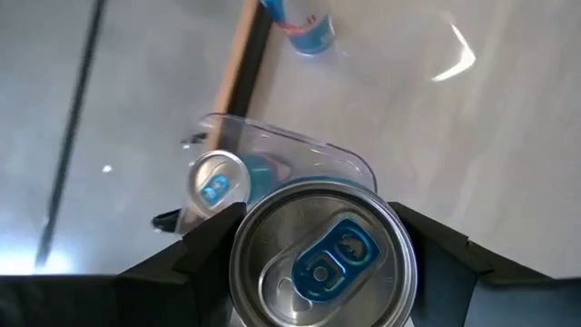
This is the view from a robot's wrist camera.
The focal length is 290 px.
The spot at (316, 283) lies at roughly 0.072 m from the camera.
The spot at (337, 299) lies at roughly 0.071 m from the camera.
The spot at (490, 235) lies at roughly 0.293 m from the camera.
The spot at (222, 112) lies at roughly 0.348 m from the camera.
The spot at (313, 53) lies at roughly 0.332 m from the camera.
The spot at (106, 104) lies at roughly 0.458 m from the camera.
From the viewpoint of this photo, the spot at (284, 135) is 0.347 m away.
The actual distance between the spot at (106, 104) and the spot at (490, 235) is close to 0.545 m.
